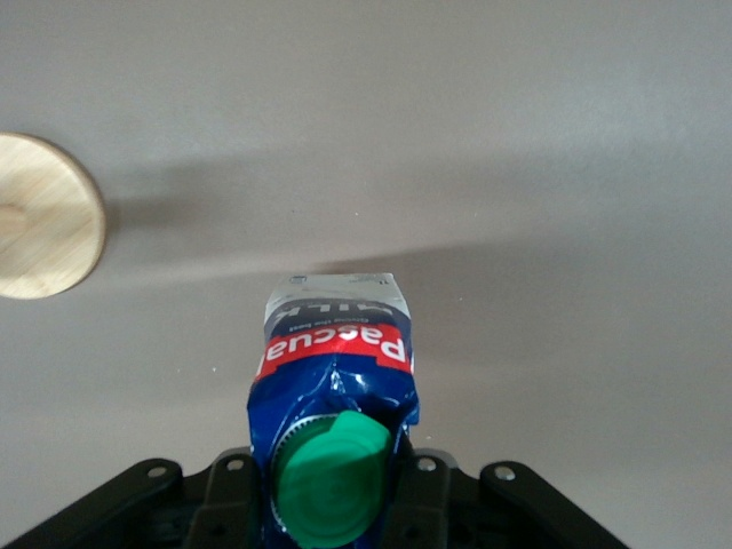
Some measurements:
Checking: how far is the carton at (332, 366) from the spot at pixel (2, 148)? Round it.
Answer: 13 in
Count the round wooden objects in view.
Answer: There is one round wooden object.
Of the carton at (332, 366) and the spot at pixel (187, 261), which lies nearer to the camera?
Answer: the carton at (332, 366)
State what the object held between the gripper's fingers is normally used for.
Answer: Storing and pouring milk.
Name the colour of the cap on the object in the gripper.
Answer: The cap is green.
